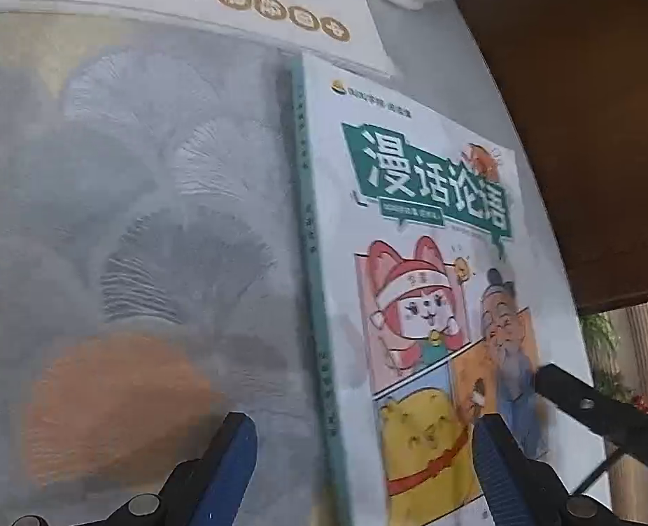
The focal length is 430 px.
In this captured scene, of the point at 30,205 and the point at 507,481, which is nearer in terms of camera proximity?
the point at 507,481

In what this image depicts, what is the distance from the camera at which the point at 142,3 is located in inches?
5.33

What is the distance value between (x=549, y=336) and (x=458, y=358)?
0.358 feet

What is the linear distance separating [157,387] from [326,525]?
0.069 meters

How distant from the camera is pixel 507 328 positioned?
0.210 metres

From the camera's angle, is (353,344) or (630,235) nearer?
(353,344)

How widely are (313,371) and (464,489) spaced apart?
3.55 inches

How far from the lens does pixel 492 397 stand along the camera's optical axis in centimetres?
18.5

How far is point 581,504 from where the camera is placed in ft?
0.201

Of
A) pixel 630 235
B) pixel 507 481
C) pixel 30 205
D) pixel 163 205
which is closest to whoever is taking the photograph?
pixel 507 481

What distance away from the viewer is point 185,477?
3.15 inches

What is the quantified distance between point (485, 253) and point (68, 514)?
0.213 meters

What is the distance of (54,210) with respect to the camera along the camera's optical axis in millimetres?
102

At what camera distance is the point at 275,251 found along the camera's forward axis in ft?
0.458

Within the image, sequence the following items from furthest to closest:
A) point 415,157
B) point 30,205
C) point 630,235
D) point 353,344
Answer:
1. point 630,235
2. point 415,157
3. point 353,344
4. point 30,205

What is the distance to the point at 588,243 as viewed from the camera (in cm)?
30.1

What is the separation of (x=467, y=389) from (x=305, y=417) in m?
0.085

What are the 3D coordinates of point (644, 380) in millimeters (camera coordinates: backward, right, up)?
(-1193, 1150, -400)

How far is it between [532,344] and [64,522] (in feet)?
0.782

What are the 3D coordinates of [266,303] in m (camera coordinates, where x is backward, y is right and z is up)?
(-0.132, -0.018, -0.012)

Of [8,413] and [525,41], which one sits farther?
[525,41]

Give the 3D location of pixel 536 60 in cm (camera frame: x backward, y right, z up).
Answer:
(-30.2, 17.3, 17.6)

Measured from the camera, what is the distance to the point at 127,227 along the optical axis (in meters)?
0.113
